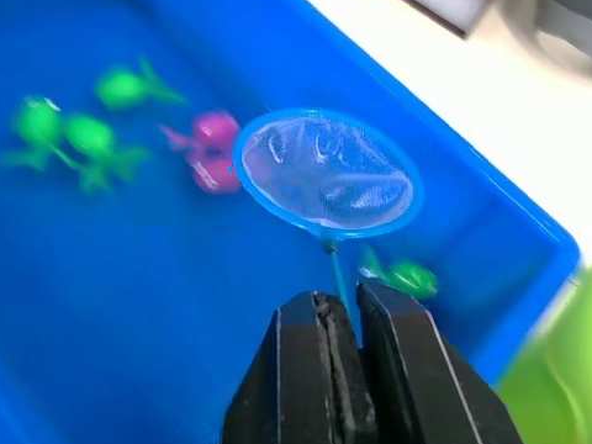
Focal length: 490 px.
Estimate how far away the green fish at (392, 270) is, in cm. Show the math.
Physical size ≈ 3.5 cm
Edge pixels: (365, 258), (436, 291)
Size in pixels = √((436 − 365)² + (291 − 258)²) = 78 px
Distance from the camera = focal length × physical size ÷ size in pixels = 490 × 3.5 ÷ 78 = 22.0 cm
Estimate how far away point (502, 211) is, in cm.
20.0
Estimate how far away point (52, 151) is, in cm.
20.2
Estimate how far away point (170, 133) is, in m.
0.224
